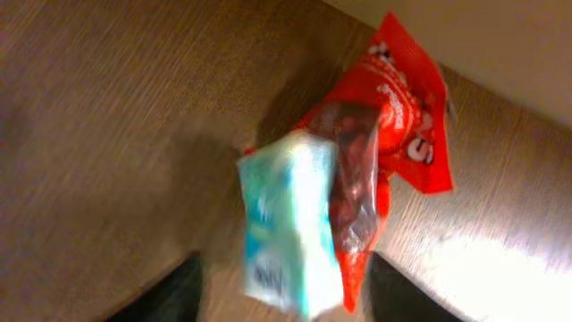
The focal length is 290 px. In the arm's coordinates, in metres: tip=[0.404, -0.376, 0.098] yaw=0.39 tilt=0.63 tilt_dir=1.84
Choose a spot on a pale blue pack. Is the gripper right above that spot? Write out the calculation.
Pale blue pack: at (288, 223)
Spot straight below the gripper: (275, 250)
Offset right in the picture ≈ 0.005 m
Offset up in the picture ≈ 0.013 m
Picture right, in the arm's axes = (cos(yaw), sin(yaw)) = (cos(0.39), sin(0.39)) = (0.925, 0.380)
Picture up, in the arm's axes = (-sin(yaw), cos(yaw)) = (-0.380, 0.925)
Move = offset right × picture right + offset up × picture up = 0.005 × (0.925, 0.380) + 0.013 × (-0.380, 0.925) = (0.000, 0.014) m
Target = tip + move = (0.404, -0.376) + (0.000, 0.014) = (0.404, -0.362) m
Distance to move = √(0.000² + 0.014²) = 0.014 m
Lined up (within 0.02 m)? 0.014 < 0.02, so yes
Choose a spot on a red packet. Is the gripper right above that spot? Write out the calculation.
Red packet: at (398, 134)
Spot straight below the gripper: (275, 250)
Offset right in the picture ≈ 0.070 m
Offset up in the picture ≈ 0.063 m
Picture right, in the arm's axes = (cos(yaw), sin(yaw)) = (cos(0.39), sin(0.39)) = (0.925, 0.380)
Picture up, in the arm's axes = (-sin(yaw), cos(yaw)) = (-0.380, 0.925)
Move = offset right × picture right + offset up × picture up = 0.070 × (0.925, 0.380) + 0.063 × (-0.380, 0.925) = (0.041, 0.085) m
Target = tip + move = (0.404, -0.376) + (0.041, 0.085) = (0.445, -0.291) m
Distance to move = √(0.041² + 0.085²) = 0.094 m
Lined up (within 0.02 m)? 0.094 ≥ 0.02, so no
